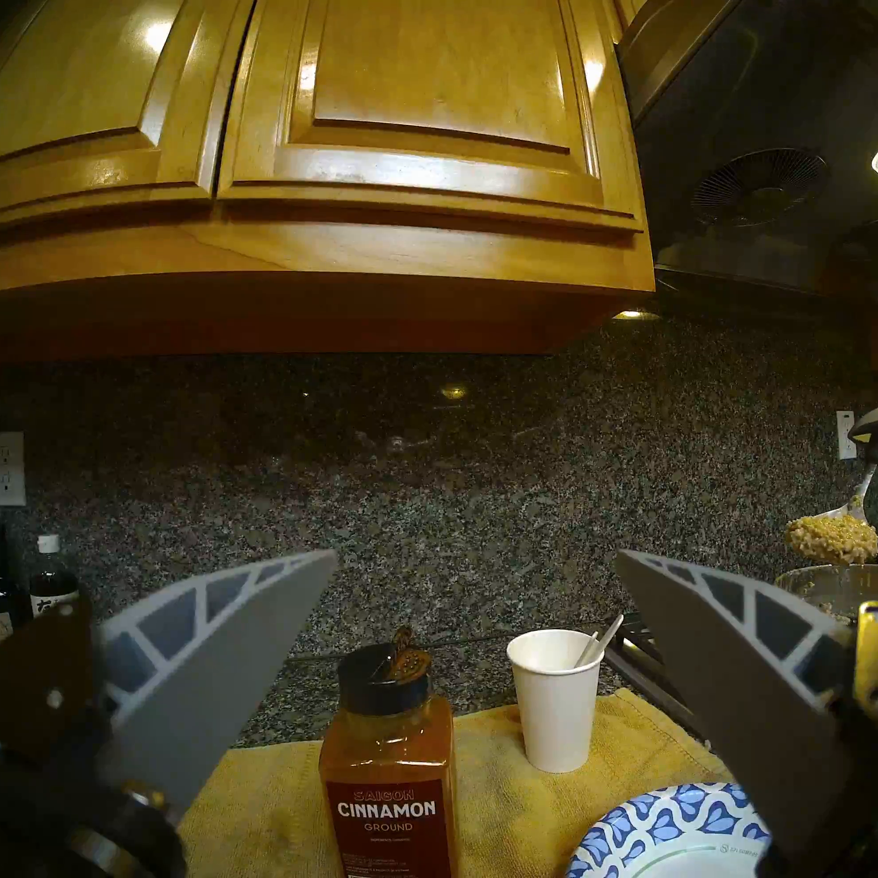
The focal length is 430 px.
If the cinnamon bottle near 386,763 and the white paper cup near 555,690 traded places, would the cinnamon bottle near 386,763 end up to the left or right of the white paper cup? right
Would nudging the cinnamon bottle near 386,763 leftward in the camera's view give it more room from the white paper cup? yes
